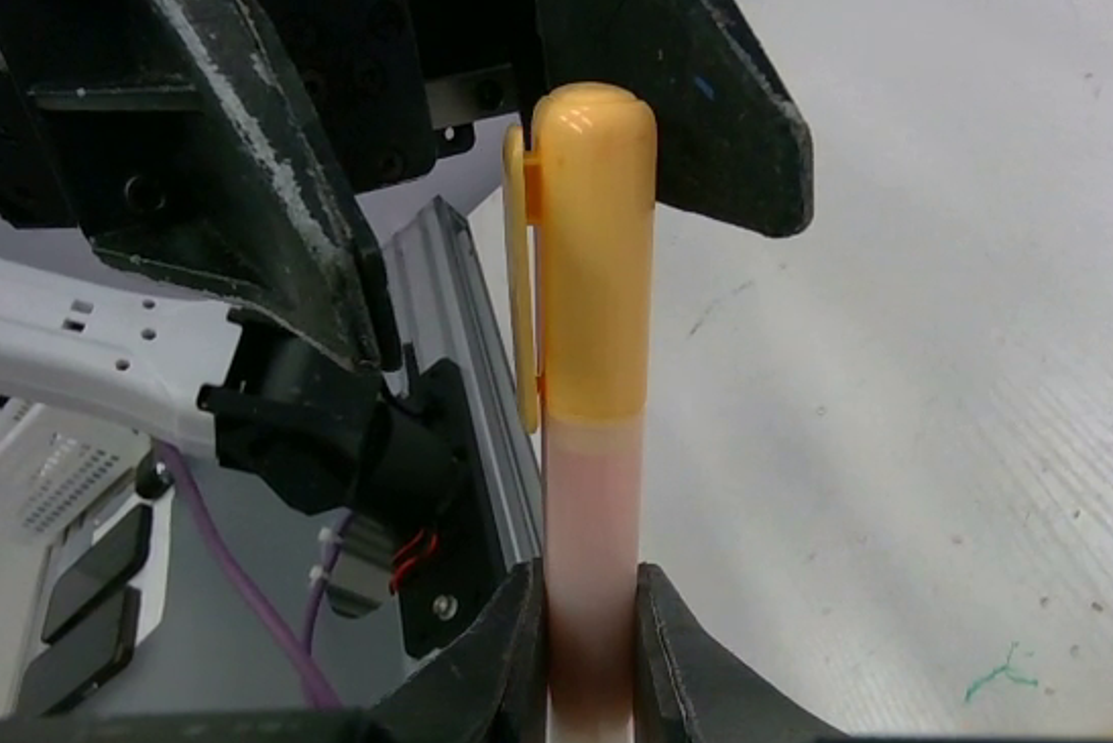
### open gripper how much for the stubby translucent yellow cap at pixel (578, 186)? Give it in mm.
17mm

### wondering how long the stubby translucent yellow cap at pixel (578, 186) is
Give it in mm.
40mm

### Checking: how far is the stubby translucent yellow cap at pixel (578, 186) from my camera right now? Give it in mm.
91mm

